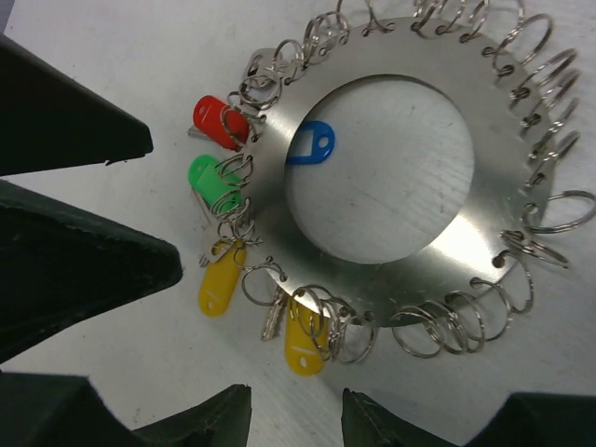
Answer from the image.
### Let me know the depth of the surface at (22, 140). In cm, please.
13.4 cm

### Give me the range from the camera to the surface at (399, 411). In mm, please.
150 mm

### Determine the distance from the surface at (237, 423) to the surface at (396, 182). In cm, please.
11.0 cm

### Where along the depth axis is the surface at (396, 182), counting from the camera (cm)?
15.8 cm

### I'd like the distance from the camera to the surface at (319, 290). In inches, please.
6.6 in

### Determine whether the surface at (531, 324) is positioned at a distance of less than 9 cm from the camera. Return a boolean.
false

